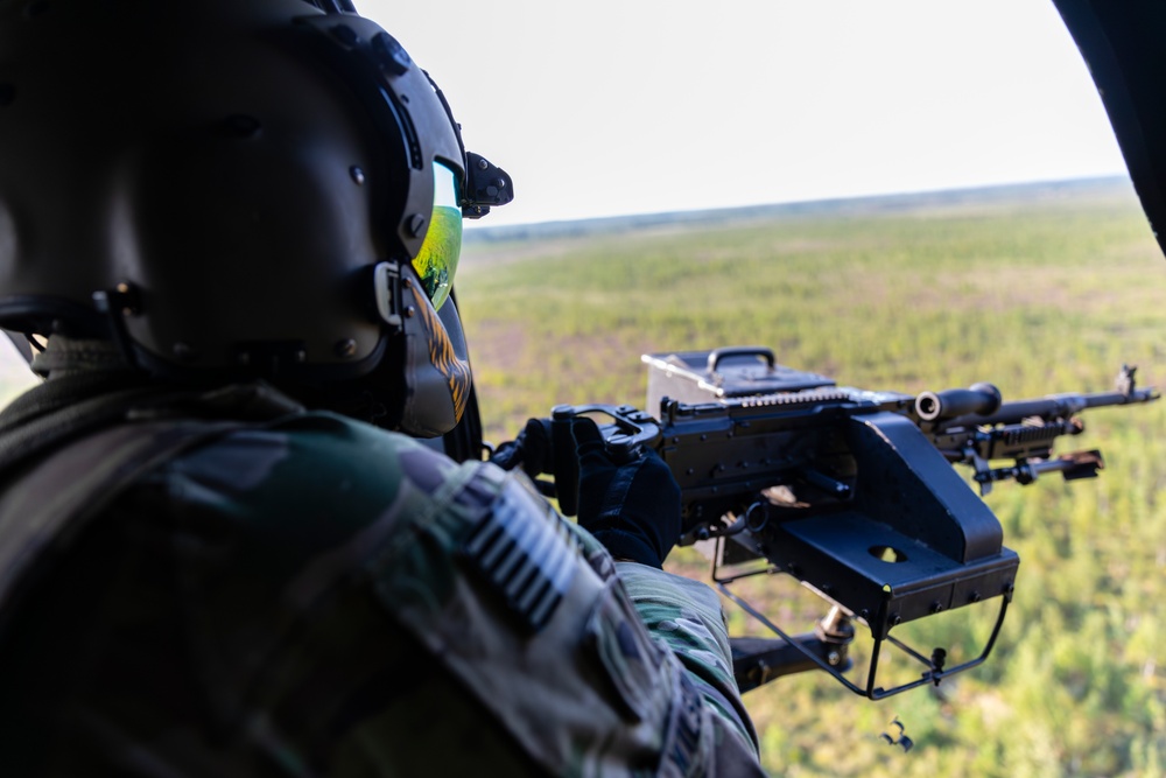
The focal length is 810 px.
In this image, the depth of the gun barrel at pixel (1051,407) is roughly 141.8 centimeters.
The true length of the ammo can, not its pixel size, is 28.6 centimeters.
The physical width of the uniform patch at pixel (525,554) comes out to 8.0 centimeters.
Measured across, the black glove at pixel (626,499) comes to 10.4 centimeters.
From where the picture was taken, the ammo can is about 125.3 centimeters away.
